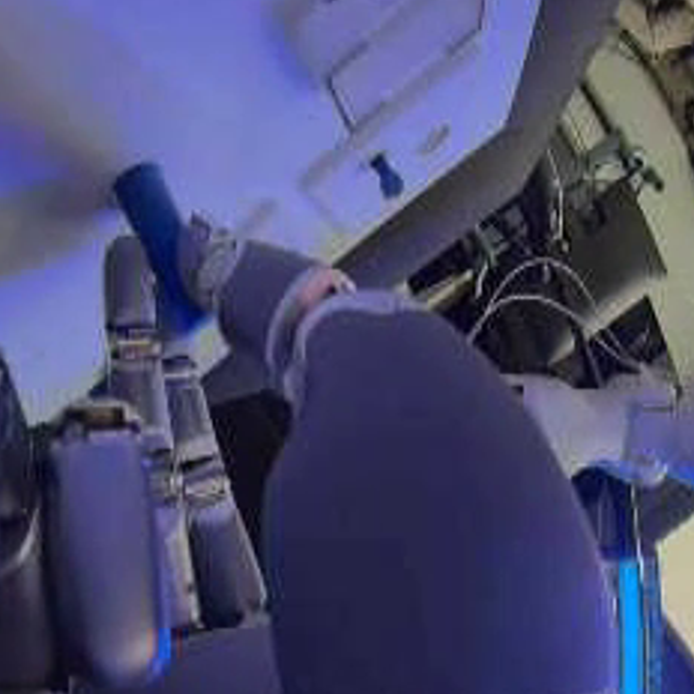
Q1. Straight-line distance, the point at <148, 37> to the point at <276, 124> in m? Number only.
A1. 0.072

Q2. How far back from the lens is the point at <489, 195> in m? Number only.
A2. 0.550

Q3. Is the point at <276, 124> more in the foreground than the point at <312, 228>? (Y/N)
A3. Y

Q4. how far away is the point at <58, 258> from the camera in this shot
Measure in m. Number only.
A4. 0.128

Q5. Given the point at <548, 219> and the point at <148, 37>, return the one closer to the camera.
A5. point at <148, 37>

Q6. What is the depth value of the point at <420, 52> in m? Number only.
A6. 0.144

